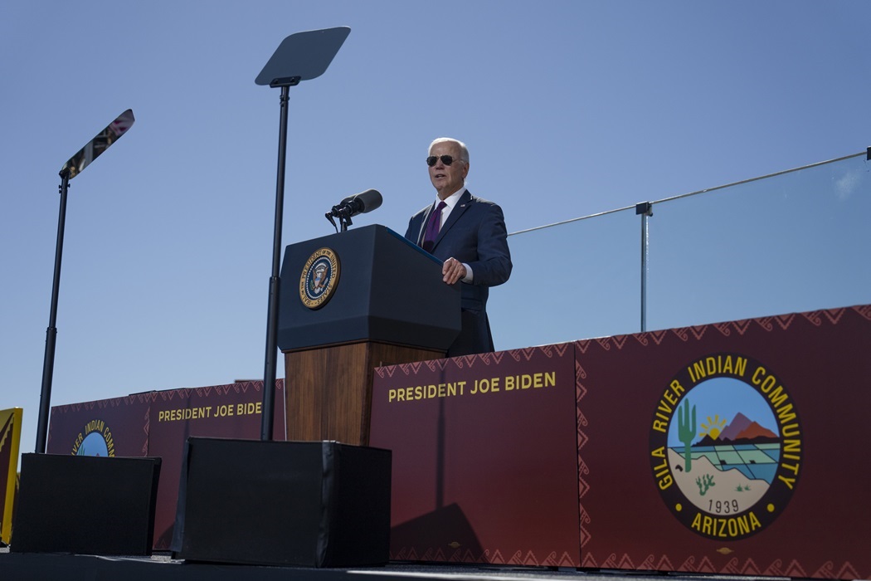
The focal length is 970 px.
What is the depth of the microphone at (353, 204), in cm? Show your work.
Edge pixels: (329, 212), (381, 194)
True size parallel to the image plane ≈ 22.1 cm
Size in pixels = √((381 − 329)² + (212 − 194)²) = 55 px
Distance from the camera = focal length × true size / size in pixels = 970 × 22.1 / 55 = 389.8 cm
